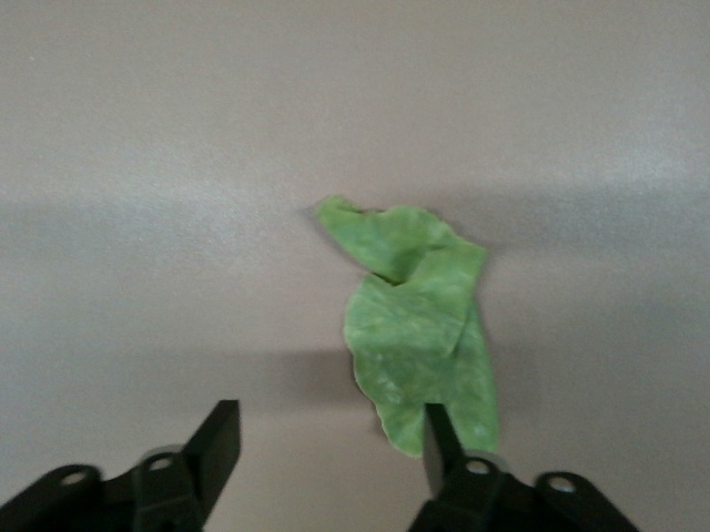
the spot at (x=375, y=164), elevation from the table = 0cm
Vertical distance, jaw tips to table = 6cm
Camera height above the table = 22cm
